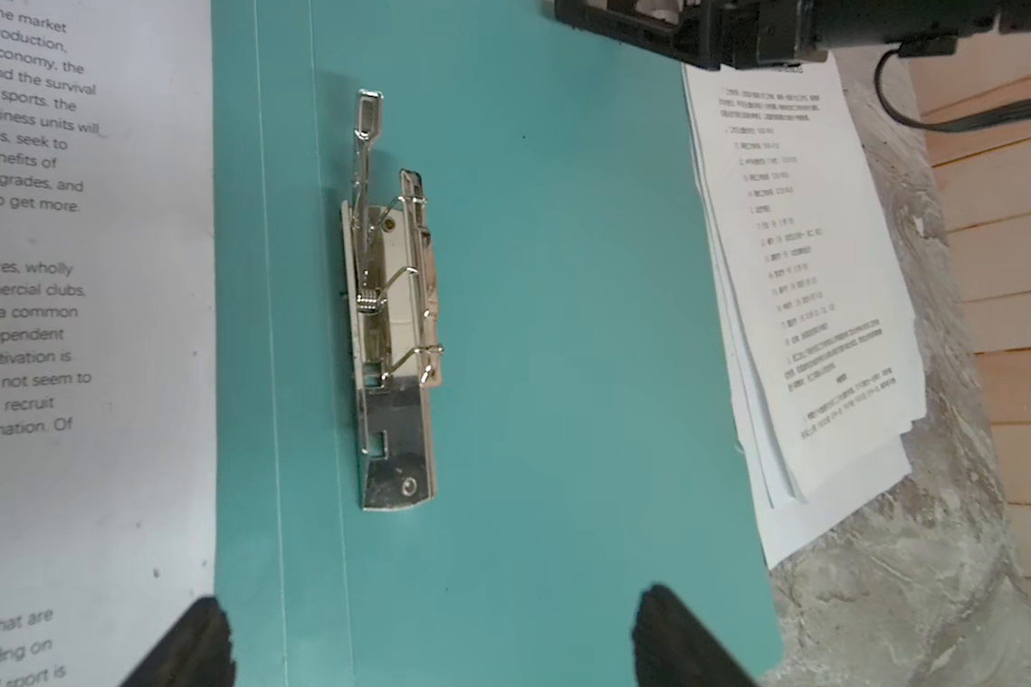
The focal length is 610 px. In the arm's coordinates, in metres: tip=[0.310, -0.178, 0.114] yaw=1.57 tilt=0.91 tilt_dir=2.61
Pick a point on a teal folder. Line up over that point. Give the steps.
Teal folder: pixel (434, 628)
Spot straight below the gripper: (232, 556)
Offset right in the image ≈ 0.070 m
Offset up in the image ≈ -0.026 m
Image right, in the arm's axes = (cos(yaw), sin(yaw)) = (cos(1.57), sin(1.57)) = (0.001, 1.000)
Image up, in the arm's axes = (-sin(yaw), cos(yaw)) = (-1.000, 0.001)
Move = offset right × image right + offset up × image up = 0.070 × (0.001, 1.000) + (-0.026) × (-1.000, 0.001) = (0.026, 0.070) m
Target = tip + move = (0.310, -0.178) + (0.026, 0.070) = (0.336, -0.108) m
Length of the move = √(0.026² + 0.070²) = 0.075 m
Lined up before moving (within 0.02 m)? 0.075 ≥ 0.02, so no
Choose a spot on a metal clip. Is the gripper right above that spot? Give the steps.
Metal clip: pixel (391, 262)
Spot straight below the gripper: (232, 556)
Offset right in the image ≈ 0.042 m
Offset up in the image ≈ 0.086 m
Image right, in the arm's axes = (cos(yaw), sin(yaw)) = (cos(1.57), sin(1.57)) = (0.001, 1.000)
Image up, in the arm's axes = (-sin(yaw), cos(yaw)) = (-1.000, 0.001)
Move = offset right × image right + offset up × image up = 0.042 × (0.001, 1.000) + 0.086 × (-1.000, 0.001) = (-0.086, 0.042) m
Target = tip + move = (0.310, -0.178) + (-0.086, 0.042) = (0.224, -0.136) m
Length of the move = √((-0.086)² + 0.042²) = 0.096 m
Lined up (within 0.02 m)? 0.096 ≥ 0.02, so no
